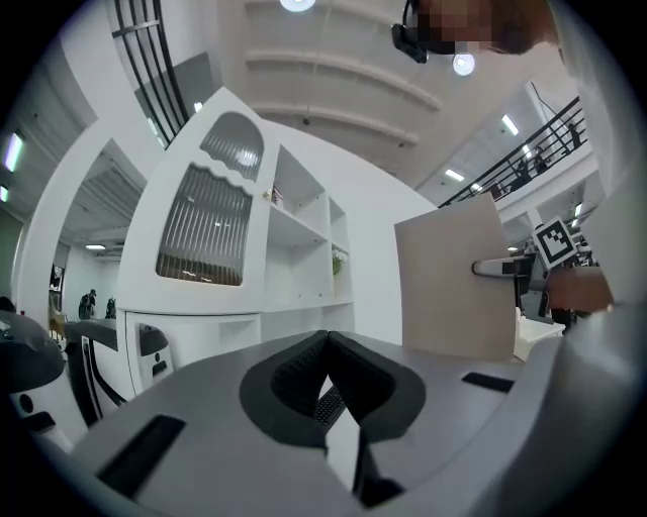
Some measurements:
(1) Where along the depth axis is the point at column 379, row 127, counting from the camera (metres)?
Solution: 3.770 m.
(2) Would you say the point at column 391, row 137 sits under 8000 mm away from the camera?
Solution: Yes.
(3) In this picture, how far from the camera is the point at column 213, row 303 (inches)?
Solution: 10.0 in.
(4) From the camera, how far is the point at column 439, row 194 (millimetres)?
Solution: 5851 mm.
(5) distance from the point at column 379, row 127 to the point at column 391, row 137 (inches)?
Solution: 23.1 in.
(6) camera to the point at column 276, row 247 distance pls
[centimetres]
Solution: 76.2 cm.
